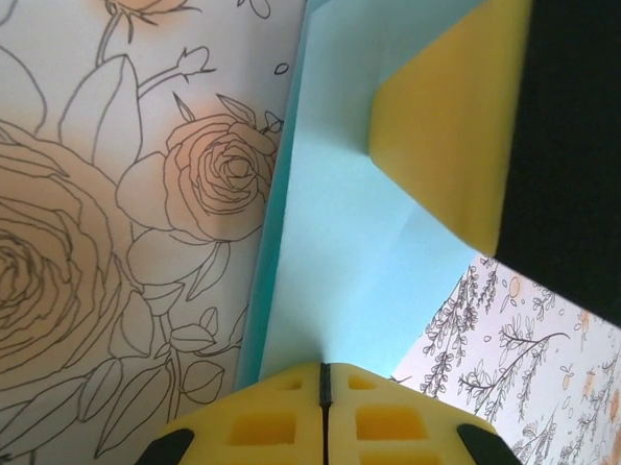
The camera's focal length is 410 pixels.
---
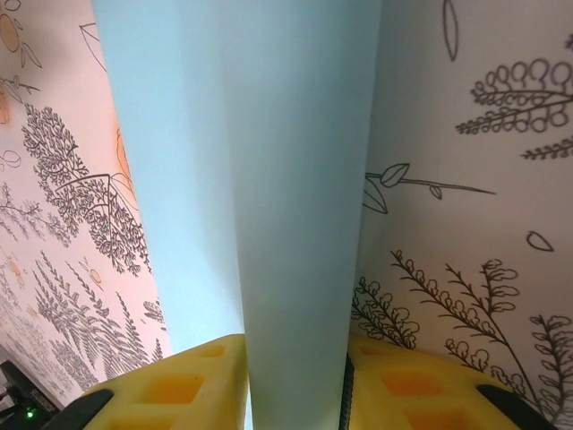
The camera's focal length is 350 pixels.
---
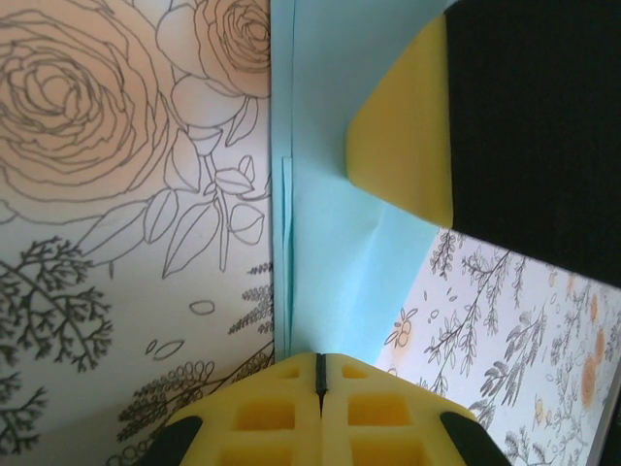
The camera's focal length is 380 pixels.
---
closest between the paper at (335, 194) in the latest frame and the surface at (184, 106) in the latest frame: The surface at (184, 106) in the latest frame.
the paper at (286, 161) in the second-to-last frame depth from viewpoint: 59 millimeters.
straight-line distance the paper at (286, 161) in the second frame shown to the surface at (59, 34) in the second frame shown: 94 millimeters.
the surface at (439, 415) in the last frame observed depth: 62 millimeters.
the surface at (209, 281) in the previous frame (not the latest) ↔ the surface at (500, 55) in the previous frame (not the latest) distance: 90 millimeters.
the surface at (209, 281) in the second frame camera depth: 107 millimeters.
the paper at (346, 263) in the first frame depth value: 100 millimeters.
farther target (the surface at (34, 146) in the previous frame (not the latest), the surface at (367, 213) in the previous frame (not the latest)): The surface at (34, 146) in the previous frame (not the latest).
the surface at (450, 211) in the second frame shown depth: 62 millimeters.
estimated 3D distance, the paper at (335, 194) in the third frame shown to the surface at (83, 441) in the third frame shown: 74 millimeters.
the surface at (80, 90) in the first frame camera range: 67 millimeters.
